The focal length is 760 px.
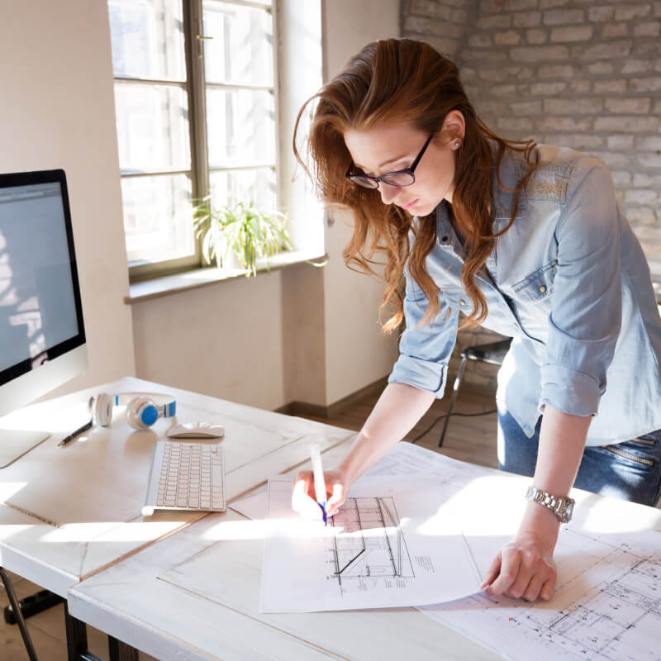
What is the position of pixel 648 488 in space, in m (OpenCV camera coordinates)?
(0.58, 0.29, 1.38)

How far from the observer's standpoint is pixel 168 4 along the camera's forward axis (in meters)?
3.10

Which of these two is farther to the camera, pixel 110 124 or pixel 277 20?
pixel 277 20

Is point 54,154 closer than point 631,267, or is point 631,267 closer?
point 631,267

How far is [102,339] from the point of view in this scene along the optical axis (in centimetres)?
269

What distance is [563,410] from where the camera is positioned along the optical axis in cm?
109

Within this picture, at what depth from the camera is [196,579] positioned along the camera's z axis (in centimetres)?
103

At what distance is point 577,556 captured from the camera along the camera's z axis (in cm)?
109

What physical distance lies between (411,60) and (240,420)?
2.83ft

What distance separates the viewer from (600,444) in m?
1.40

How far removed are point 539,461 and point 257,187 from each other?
277 centimetres

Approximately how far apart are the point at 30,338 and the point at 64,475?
0.29 m

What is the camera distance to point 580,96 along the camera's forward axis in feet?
12.6

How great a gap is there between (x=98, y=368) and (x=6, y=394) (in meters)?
1.28

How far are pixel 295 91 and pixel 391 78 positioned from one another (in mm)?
2628

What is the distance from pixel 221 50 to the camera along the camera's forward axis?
338cm

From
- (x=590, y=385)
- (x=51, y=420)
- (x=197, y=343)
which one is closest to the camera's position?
(x=590, y=385)

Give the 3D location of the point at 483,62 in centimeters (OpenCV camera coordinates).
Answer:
(82, -143, 406)

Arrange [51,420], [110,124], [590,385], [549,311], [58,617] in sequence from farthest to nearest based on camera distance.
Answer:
[110,124]
[58,617]
[51,420]
[549,311]
[590,385]

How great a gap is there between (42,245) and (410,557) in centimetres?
94

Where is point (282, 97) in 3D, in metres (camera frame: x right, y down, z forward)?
(-0.23, -1.11, 3.63)

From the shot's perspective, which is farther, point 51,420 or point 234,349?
point 234,349

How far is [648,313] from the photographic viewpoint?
4.28 ft
